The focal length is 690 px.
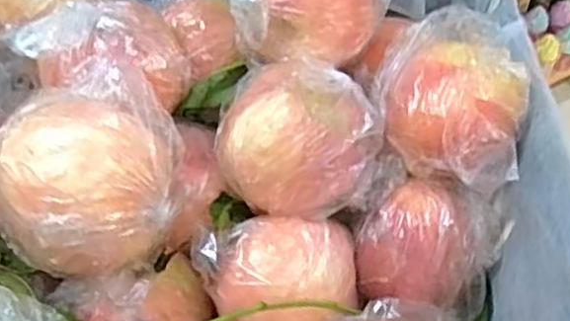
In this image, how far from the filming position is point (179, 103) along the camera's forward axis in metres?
0.400

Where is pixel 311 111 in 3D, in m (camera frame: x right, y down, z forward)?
(0.014, -0.024, 0.349)

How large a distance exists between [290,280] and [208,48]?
0.505 ft

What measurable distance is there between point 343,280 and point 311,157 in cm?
6.8

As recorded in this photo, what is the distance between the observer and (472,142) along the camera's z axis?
342mm

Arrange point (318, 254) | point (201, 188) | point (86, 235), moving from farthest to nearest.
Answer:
point (201, 188) > point (318, 254) > point (86, 235)

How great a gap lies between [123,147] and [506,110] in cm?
19.2

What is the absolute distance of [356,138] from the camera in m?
0.357

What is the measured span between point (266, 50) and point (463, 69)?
0.375 ft

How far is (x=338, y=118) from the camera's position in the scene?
355 millimetres

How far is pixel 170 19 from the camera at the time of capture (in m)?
0.428

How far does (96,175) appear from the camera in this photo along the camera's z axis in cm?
30.8

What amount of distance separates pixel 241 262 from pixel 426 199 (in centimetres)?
10.6

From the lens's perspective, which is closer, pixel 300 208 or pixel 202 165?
pixel 300 208

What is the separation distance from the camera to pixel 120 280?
0.339m

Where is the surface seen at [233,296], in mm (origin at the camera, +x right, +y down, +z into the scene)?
(-26, 70, 350)

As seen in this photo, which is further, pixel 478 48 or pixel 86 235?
pixel 478 48

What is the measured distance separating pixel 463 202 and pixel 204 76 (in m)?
0.168

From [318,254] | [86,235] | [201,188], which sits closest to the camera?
[86,235]

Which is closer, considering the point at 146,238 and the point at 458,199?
the point at 146,238

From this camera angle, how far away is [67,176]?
0.304 m

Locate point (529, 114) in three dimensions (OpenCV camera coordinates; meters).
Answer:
(0.130, -0.024, 0.368)

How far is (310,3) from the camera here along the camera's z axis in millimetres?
381
